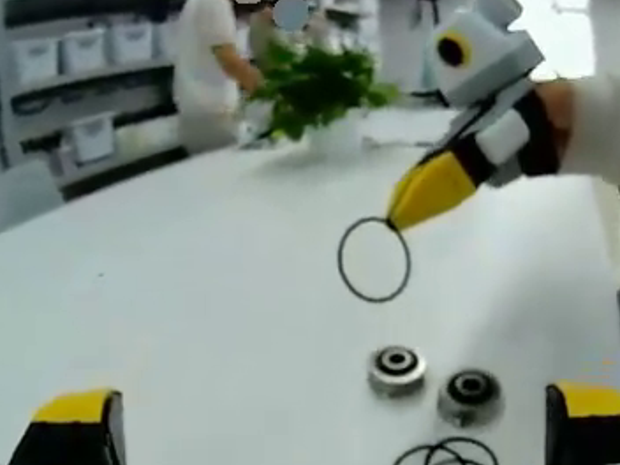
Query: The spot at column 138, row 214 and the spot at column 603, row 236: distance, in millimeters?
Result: roughly 797 millimeters
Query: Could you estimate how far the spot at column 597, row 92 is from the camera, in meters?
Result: roughly 0.195 meters
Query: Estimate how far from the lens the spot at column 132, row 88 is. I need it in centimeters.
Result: roughly 243.1 centimeters
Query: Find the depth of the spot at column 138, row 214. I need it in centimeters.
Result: roughly 70.4 centimeters
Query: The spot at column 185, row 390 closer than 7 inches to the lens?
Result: no
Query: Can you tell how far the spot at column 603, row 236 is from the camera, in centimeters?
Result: roughly 38.0 centimeters
